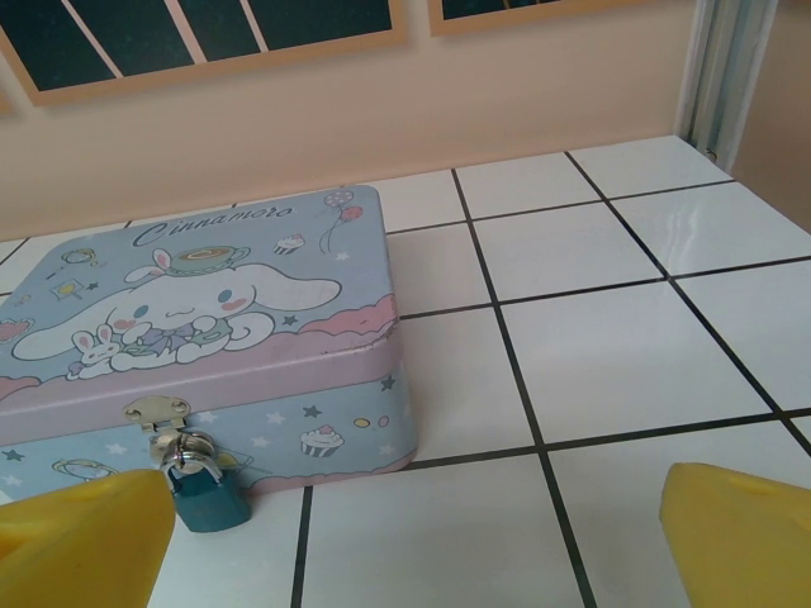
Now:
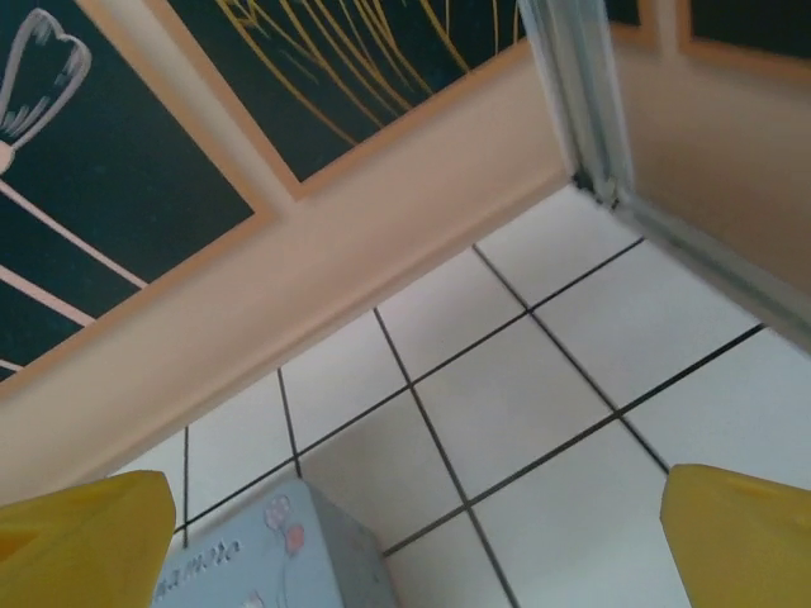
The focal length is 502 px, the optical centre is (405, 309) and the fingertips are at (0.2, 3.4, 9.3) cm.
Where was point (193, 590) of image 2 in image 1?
[234, 226]
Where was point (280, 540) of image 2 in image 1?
[336, 212]
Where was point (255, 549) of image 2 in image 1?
[308, 213]
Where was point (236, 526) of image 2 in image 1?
[293, 201]
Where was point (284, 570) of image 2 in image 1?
[334, 227]
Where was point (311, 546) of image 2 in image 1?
[366, 219]
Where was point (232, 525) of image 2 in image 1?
[289, 200]
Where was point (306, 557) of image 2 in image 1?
[358, 224]
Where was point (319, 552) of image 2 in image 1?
[374, 223]
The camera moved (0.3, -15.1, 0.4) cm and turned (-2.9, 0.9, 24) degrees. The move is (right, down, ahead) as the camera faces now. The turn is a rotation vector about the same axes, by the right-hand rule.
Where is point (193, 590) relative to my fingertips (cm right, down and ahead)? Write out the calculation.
Match in image 1: (234, 226)
Lens distortion: small
Without the rotation = (234, 226) rotated by (2.9, -0.9, -24) degrees = (200, 279)
Parallax in y = 279 − 590 = -311 px
Pixels from centre = 279 − 309 = -30 px
Depth = (focal length × move down − pixels from centre × move ahead) ÷ parallax = (502 × (-15.1) − (-30) × 0.4) ÷ (-311) = (-7580.2 − (-12)) ÷ (-311) = -7568.2 ÷ (-311) = 24.3 cm
Right of the camera ≈ -10.4 cm
Down from the camera ≈ 13.8 cm
From the fingertips = (right, down, depth) − fingertips = (-10.4, 13.8, 24.3) − (0.2, 3.4, 9.3) = (-10.6, 10.4, 15.0) cm
Would closing now pinch that exact spot? no
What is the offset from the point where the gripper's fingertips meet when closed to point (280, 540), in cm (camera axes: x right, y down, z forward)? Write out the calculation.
Match in image 1: (336, 212)
Lens distortion: small
Without the rotation = (336, 212) rotated by (2.9, -0.9, -24) degrees = (288, 225)
Parallax in y = 225 − 540 = -315 px
Pixels from centre = 225 − 309 = -84 px
Depth = (focal length × move down − pixels from centre × move ahead) ÷ parallax = (502 × (-15.1) − (-84) × 0.4) ÷ (-315) = (-7580.2 − (-33.6)) ÷ (-315) = -7546.6 ÷ (-315) = 24.0 cm
Right of the camera = (x − centre x) × depth ÷ focal length = (280 − 405) × 24.0 ÷ 502 = -6.0 cm
Down from the camera = (y − centre y) × depth ÷ focal length = (540 − 309) × 24.0 ÷ 502 = 11.0 cm
From the fingertips = (right, down, depth) − fingertips = (-6.0, 11.0, 24.0) − (0.2, 3.4, 9.3) = (-6.2, 7.6, 14.7) cm
Would closing now pinch that exact spot? no
